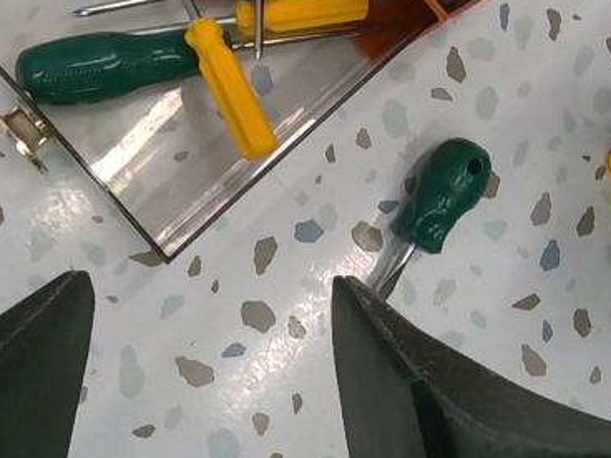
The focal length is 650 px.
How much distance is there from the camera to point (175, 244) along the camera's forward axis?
1.026ft

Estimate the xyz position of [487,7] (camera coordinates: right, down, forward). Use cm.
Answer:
(10.5, -12.8, 37.5)

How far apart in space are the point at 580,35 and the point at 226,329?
0.27 meters

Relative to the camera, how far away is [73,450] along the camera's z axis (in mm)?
295

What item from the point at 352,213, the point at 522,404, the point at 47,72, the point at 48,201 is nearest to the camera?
the point at 522,404

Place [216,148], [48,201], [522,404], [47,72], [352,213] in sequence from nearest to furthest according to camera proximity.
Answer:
[522,404], [47,72], [48,201], [216,148], [352,213]

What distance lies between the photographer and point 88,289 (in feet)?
0.47

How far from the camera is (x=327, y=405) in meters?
0.34

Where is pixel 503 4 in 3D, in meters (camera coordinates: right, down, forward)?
(0.115, -0.131, 0.379)

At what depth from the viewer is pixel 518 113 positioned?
0.38 metres

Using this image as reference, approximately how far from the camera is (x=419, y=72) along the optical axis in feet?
1.18

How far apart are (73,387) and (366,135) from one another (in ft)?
0.81

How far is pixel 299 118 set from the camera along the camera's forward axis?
336 mm

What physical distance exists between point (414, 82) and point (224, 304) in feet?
0.52

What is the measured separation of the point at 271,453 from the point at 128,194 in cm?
14.5

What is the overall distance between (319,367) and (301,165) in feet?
0.34

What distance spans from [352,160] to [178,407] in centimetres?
15.2

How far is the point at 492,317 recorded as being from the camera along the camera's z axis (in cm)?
36.9

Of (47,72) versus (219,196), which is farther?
(219,196)

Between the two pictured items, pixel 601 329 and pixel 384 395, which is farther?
pixel 601 329

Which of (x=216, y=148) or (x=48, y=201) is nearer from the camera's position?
(x=48, y=201)

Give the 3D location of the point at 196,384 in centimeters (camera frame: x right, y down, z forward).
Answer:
(-5.3, 7.5, 31.5)

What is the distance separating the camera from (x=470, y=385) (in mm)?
88
